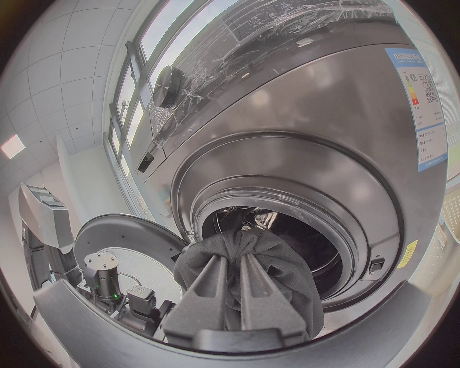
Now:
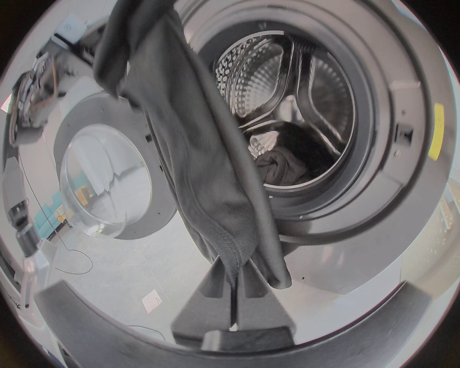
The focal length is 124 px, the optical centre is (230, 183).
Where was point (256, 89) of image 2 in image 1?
hidden
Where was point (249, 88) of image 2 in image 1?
hidden
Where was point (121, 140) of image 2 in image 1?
[148, 261]
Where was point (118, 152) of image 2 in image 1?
[148, 271]
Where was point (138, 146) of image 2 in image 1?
[166, 264]
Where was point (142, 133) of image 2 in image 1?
[168, 254]
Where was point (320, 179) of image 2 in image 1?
[322, 270]
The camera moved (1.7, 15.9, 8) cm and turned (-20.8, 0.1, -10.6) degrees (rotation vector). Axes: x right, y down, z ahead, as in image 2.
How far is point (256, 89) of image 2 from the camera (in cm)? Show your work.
Match in image 1: hidden, so can't triangulate
Depth: about 37.4 cm
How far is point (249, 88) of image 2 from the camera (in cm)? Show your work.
Match in image 1: hidden, so can't triangulate
Depth: about 38.9 cm
